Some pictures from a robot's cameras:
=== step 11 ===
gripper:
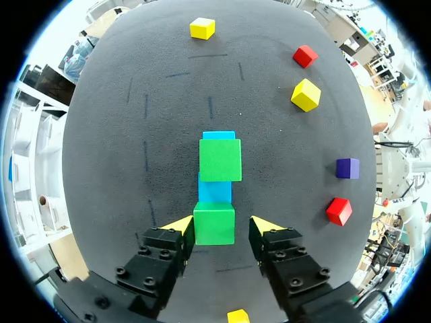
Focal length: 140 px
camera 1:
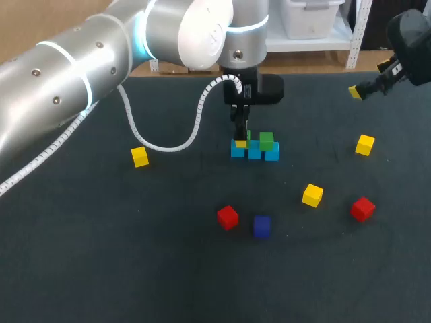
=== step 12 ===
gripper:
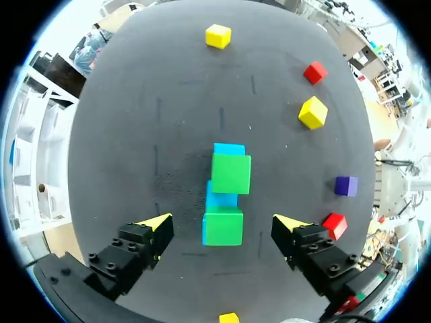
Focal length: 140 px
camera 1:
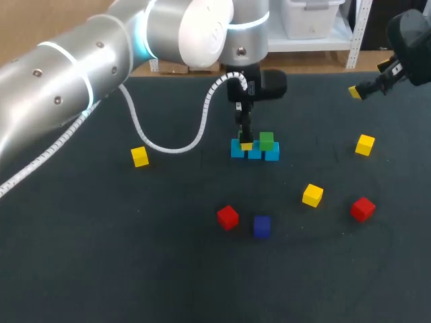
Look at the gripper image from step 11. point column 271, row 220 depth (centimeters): 15.9
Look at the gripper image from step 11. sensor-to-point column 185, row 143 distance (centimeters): 15.7
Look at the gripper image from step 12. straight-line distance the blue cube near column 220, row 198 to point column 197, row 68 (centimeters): 18.5
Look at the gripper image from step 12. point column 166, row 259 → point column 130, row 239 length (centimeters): 13.0
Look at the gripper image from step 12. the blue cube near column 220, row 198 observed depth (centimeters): 13.6
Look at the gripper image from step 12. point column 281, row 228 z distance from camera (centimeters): 8.4
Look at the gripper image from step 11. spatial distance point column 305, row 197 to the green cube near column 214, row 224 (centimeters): 13.5
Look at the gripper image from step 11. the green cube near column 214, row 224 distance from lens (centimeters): 9.7
